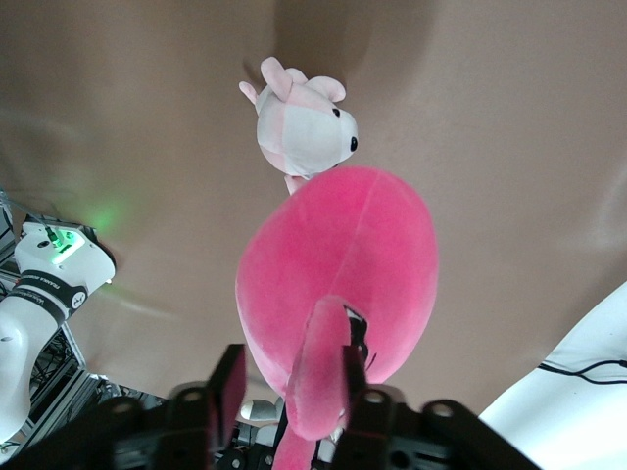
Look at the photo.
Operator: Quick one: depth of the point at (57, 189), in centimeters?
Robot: 76.0 centimeters
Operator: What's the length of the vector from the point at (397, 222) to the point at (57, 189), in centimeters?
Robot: 79.0 centimeters
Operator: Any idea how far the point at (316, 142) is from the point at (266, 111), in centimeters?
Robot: 5.9 centimeters
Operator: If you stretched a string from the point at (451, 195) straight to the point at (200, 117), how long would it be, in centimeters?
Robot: 39.5 centimeters
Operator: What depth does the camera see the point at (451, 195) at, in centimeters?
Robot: 56.4 centimeters
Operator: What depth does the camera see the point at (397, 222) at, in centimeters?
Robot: 22.1 centimeters
